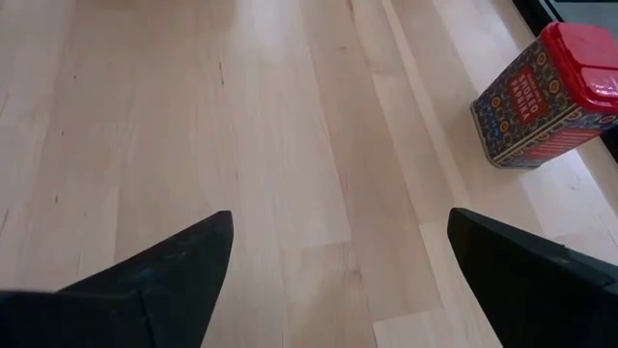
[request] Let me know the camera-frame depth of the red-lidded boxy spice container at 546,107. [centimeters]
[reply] 19.6
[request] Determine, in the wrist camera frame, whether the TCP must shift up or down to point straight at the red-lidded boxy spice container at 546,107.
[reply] up
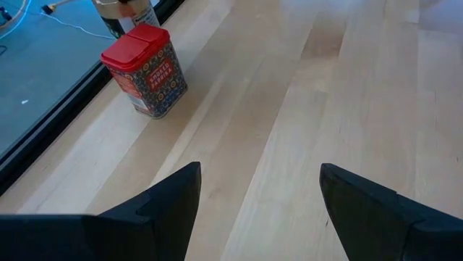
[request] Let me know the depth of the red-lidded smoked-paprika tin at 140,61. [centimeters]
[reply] 22.5
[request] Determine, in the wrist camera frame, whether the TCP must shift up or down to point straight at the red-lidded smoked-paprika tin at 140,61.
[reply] up
